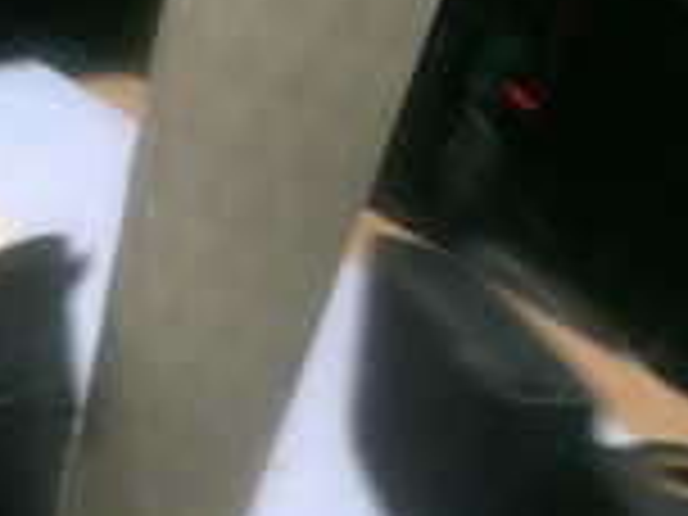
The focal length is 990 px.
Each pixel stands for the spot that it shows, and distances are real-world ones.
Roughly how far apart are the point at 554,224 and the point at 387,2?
1961 mm

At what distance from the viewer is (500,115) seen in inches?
80.21

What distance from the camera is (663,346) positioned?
1871 mm

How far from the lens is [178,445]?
90mm

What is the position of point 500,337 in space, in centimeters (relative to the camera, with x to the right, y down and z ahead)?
(1.3, 0.7, 8.9)

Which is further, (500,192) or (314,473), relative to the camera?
(500,192)

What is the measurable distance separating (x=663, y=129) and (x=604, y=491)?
6.103 feet

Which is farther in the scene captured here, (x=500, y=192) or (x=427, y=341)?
(x=500, y=192)

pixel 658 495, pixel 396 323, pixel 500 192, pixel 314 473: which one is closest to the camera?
pixel 658 495

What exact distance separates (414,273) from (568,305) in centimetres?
189.3

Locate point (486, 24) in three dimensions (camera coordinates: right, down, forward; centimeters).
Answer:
(26.1, -44.7, 200.2)

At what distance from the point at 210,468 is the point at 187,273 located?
2.0cm

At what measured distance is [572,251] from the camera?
77.69 inches

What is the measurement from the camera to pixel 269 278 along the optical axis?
0.083 m

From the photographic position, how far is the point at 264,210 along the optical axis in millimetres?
81

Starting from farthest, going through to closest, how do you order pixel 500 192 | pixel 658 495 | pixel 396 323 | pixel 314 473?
pixel 500 192 → pixel 314 473 → pixel 396 323 → pixel 658 495

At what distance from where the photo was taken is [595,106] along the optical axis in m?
1.933

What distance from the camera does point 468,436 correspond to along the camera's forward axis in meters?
0.084

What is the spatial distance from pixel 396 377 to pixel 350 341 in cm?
39.4

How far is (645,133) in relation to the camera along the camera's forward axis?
186.8 centimetres

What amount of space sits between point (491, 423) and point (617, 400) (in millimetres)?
482

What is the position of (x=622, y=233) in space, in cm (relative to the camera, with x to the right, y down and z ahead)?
(48.4, -4.3, 190.6)
